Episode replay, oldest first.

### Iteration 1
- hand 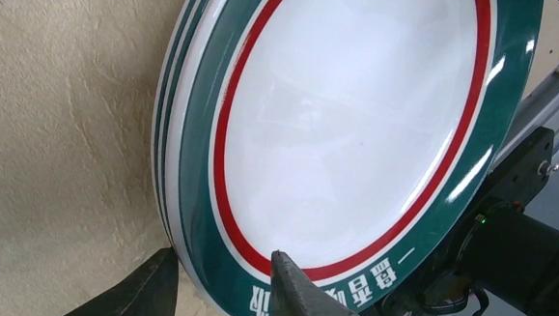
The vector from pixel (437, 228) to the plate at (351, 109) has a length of 0.097 metres.

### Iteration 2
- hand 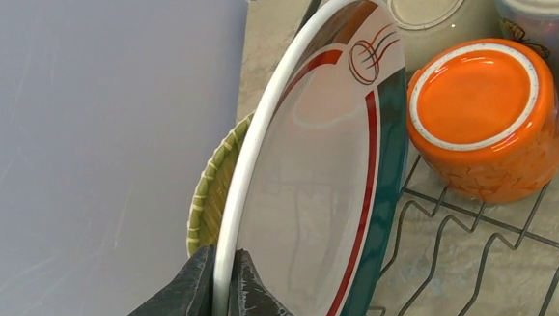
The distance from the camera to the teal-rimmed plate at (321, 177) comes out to 0.197 metres.
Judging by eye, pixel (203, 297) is 0.097 metres from the camera.
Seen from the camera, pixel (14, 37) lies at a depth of 0.318 metres.
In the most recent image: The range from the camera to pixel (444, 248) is 0.346 metres.
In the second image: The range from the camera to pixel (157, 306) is 0.087 metres.
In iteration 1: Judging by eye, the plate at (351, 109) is 0.191 metres from the camera.
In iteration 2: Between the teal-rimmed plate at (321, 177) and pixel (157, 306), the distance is 0.121 metres.
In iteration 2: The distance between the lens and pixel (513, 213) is 0.330 metres.
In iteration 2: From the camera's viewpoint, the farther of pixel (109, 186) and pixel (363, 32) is pixel (109, 186).
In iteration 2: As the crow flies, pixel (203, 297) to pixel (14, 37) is 0.319 metres.
